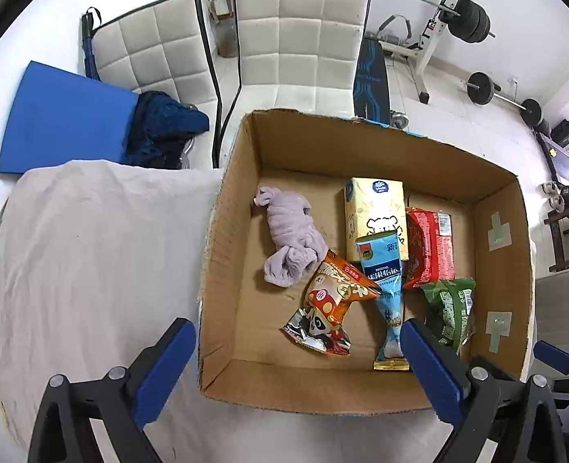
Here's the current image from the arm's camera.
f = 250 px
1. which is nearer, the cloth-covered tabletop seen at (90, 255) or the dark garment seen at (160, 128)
The cloth-covered tabletop.
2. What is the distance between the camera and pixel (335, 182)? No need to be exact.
About 31 cm.
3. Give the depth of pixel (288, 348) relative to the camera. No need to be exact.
About 26 cm.
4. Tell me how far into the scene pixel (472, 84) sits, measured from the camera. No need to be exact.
About 128 cm.
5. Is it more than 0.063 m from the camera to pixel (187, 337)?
Yes.
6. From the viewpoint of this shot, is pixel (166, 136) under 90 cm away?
Yes.
